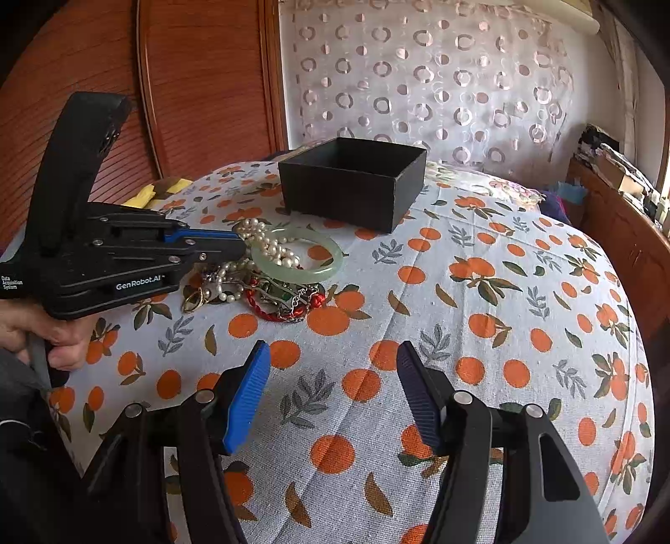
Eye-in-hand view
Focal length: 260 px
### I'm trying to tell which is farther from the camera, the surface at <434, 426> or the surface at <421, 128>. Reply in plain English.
I'd go with the surface at <421, 128>.

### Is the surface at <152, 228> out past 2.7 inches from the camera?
Yes

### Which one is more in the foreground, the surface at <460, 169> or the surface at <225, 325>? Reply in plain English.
The surface at <225, 325> is nearer.

